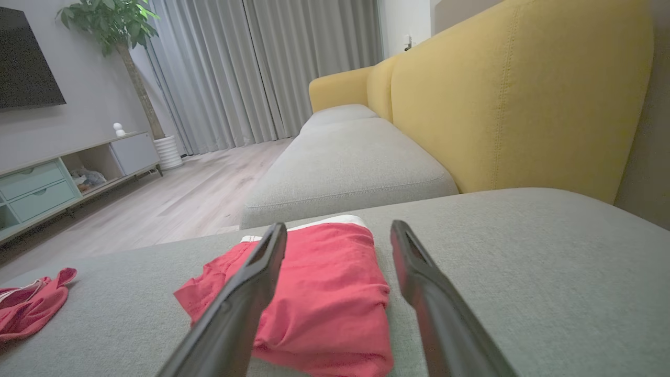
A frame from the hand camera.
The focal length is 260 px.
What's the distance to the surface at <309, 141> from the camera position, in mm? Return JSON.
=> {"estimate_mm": 1093}
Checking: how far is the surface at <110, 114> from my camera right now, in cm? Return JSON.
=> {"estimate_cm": 254.7}
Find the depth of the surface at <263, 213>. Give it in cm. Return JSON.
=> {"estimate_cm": 63.7}
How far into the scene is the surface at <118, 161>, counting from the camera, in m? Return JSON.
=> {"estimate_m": 2.217}
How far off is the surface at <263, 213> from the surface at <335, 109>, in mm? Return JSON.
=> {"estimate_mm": 1913}
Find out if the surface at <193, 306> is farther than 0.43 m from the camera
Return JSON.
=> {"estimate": false}
